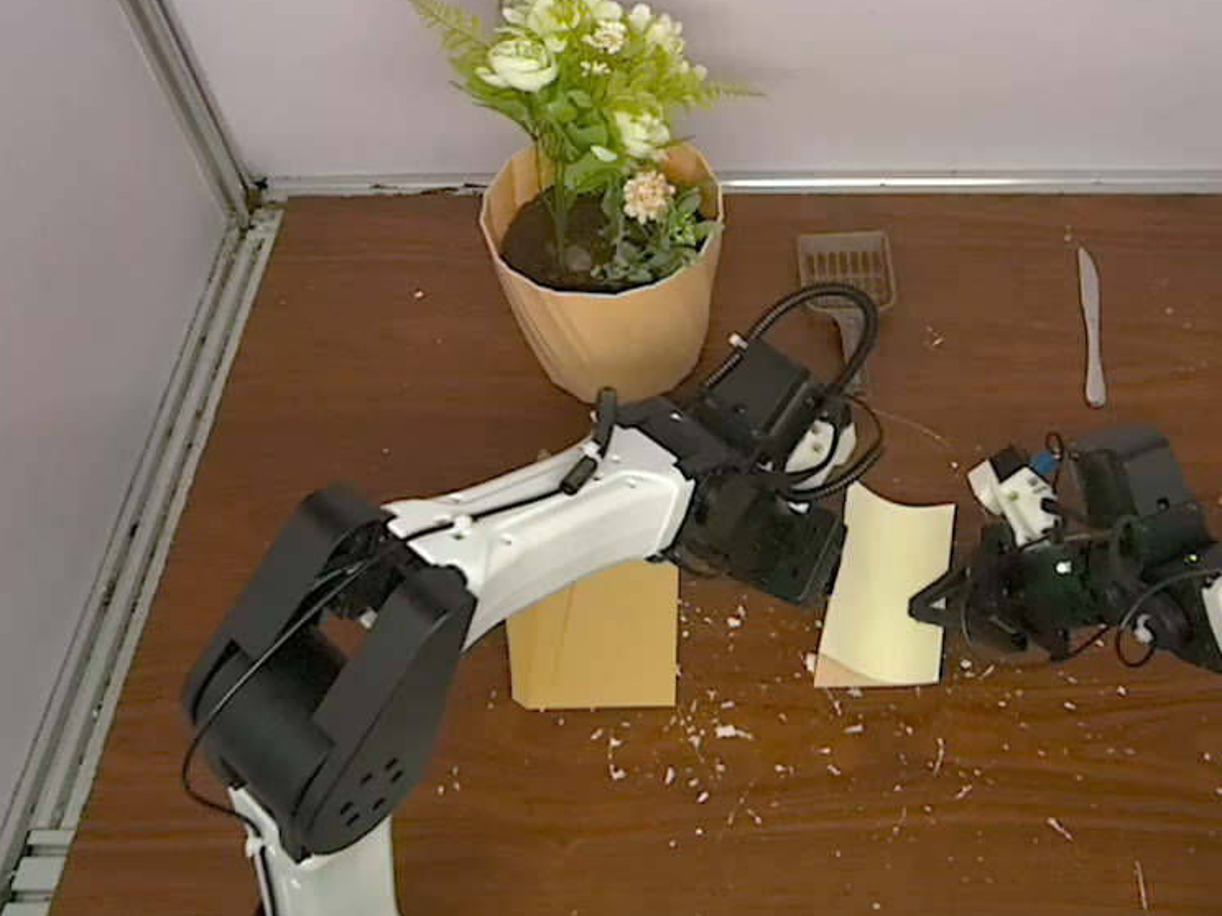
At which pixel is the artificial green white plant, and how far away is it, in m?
(602, 104), 0.878 m
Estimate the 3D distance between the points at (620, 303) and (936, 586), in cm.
31.8
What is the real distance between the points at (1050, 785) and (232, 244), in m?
0.950
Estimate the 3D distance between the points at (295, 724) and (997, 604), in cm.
46.4
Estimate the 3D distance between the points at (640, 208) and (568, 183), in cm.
6.2
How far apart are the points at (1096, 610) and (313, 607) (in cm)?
49.2
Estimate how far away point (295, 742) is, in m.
0.483
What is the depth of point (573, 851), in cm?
83.1
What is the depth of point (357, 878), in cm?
57.9
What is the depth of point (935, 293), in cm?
112.9
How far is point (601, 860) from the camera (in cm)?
83.5
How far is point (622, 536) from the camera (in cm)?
62.2
